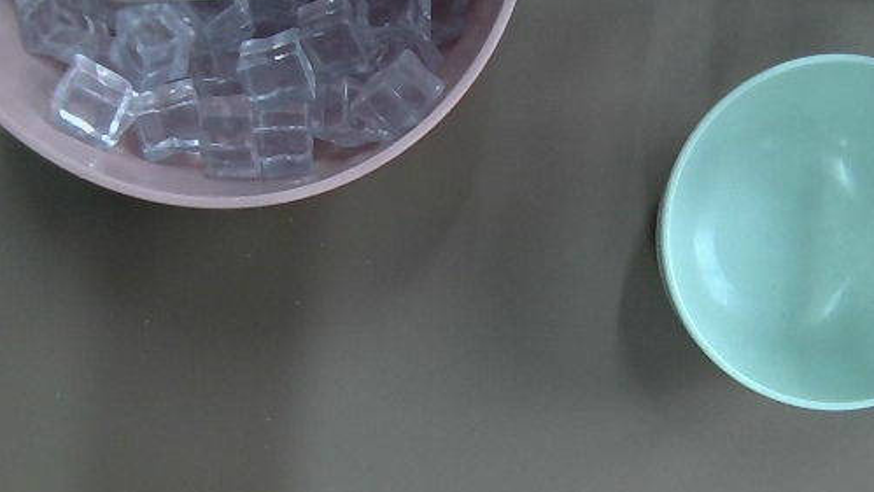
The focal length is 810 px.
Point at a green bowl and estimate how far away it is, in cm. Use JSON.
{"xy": [834, 246], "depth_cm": 35.6}
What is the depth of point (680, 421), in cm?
36.4
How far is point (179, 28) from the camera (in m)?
0.286
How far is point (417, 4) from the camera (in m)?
0.288
